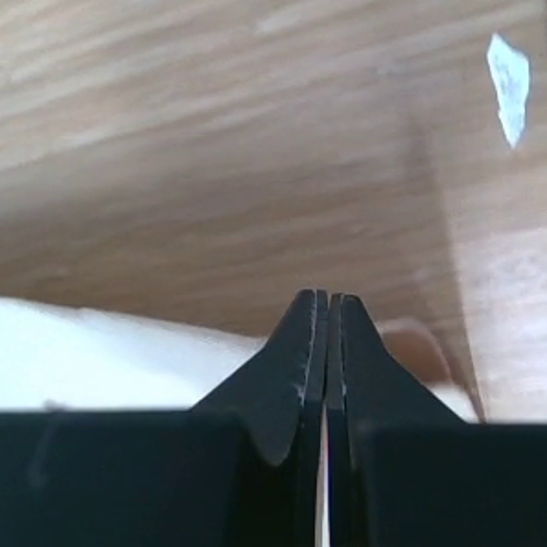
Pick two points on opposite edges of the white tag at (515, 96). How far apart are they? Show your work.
Real size ≈ 2.5 cm
Endpoints: (503, 40), (523, 131)
Apparent size = √((523 - 503)² + (131 - 40)²) = 93 px
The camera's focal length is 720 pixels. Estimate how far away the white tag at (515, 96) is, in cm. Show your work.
Distance from the camera = focal length · real size / apparent size = 720 · 2.5 / 93 = 19.4 cm
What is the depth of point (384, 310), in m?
0.227
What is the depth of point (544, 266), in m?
0.207
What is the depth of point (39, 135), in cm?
24.9
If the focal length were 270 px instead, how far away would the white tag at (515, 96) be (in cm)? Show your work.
Distance from the camera = focal length · real size / apparent size = 270 · 2.5 / 93 = 7.3 cm
